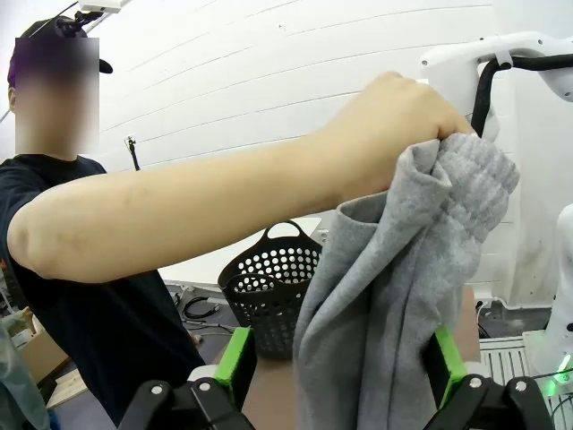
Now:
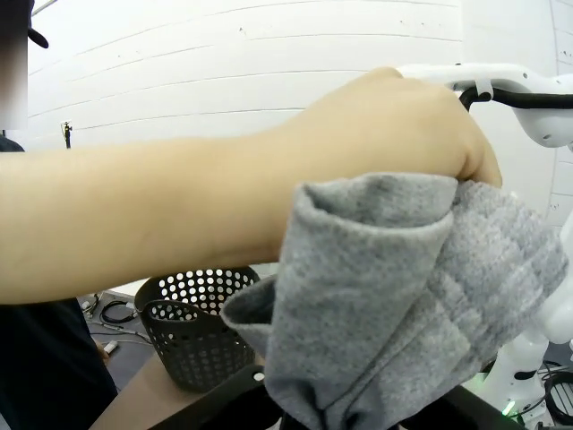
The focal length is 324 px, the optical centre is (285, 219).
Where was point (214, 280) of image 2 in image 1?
[287, 259]
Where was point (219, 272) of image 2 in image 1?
[291, 251]
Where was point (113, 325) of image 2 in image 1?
[196, 321]
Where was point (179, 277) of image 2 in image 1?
[256, 258]
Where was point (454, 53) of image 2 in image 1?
[485, 19]
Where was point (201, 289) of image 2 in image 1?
[276, 268]
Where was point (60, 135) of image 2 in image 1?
[125, 150]
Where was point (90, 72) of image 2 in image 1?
[144, 87]
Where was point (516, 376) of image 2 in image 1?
[568, 328]
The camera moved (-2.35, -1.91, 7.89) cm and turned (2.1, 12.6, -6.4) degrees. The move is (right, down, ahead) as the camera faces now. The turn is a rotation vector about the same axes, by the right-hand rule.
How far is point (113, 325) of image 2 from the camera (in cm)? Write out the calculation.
In image 1: (196, 321)
Lens distortion: too large to triangulate
Estimated depth ≈ 208.8 cm
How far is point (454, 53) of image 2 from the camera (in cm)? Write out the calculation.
In image 1: (485, 19)
Lens distortion: too large to triangulate
Estimated depth ≈ 135.1 cm
